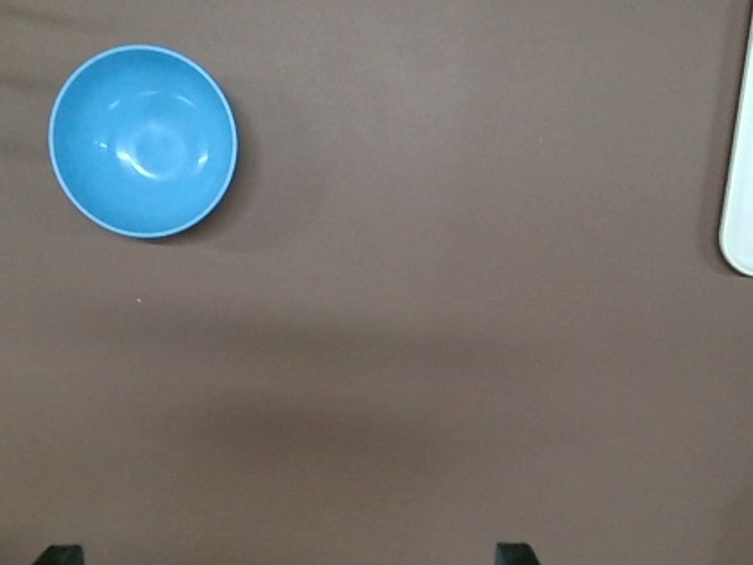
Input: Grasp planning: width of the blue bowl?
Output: about 13.3 centimeters
